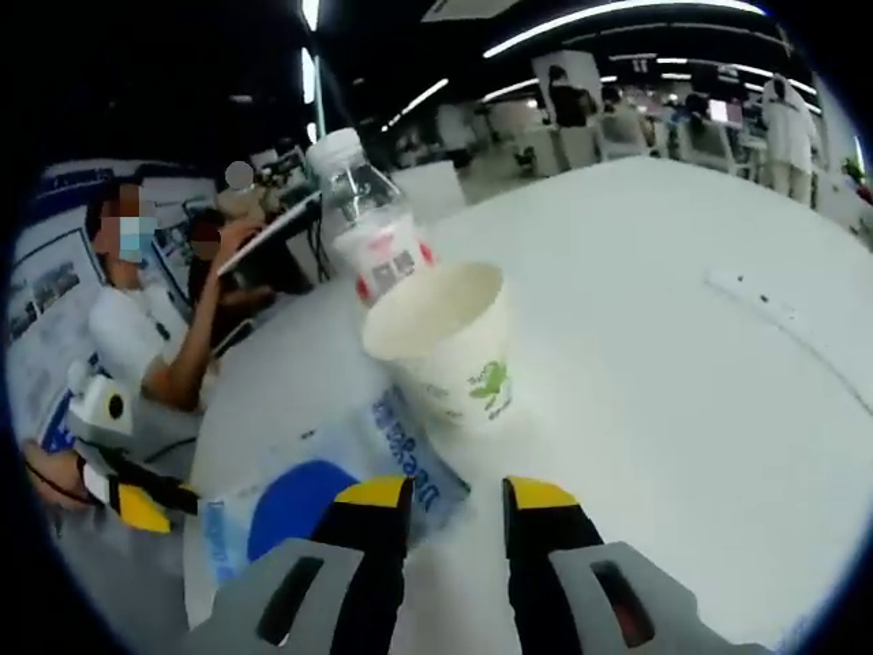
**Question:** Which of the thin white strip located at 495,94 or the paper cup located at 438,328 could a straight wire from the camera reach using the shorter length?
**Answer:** the paper cup

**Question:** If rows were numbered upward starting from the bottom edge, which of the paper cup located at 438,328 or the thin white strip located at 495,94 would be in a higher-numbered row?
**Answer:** the thin white strip

